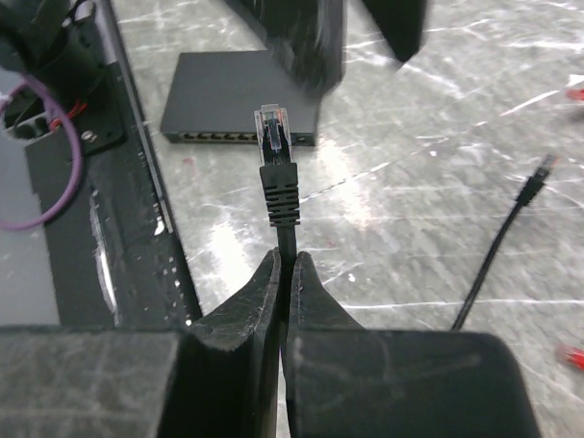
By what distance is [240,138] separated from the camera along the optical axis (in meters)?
0.384

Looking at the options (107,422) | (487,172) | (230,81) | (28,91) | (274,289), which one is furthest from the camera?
(28,91)

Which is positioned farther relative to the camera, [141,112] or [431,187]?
[141,112]

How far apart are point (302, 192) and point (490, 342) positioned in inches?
13.13

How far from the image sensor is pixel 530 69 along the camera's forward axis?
0.367m

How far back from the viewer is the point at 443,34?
0.398 m

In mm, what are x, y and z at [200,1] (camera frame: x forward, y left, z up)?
(473, 115, 274)

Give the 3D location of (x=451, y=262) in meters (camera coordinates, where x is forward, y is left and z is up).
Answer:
(0.321, -0.137, -0.037)

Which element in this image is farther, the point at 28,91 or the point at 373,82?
the point at 28,91

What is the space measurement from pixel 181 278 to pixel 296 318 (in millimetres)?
294

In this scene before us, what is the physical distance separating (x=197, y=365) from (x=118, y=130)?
42.9cm

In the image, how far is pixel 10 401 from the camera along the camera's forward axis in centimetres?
3.1

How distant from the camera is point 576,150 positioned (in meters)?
0.333

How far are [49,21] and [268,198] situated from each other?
352 millimetres

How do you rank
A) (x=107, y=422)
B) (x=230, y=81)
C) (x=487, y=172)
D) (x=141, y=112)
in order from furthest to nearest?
(x=141, y=112)
(x=230, y=81)
(x=487, y=172)
(x=107, y=422)

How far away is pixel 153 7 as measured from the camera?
0.483m

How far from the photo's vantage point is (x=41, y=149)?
427 mm

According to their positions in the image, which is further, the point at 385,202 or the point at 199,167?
the point at 199,167

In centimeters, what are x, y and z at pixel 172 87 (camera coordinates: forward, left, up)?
(40.2, 12.7, 14.0)

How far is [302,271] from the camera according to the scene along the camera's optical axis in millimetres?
117

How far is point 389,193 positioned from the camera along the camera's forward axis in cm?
35.0

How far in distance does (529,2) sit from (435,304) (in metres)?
0.344

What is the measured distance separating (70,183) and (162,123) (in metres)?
0.116
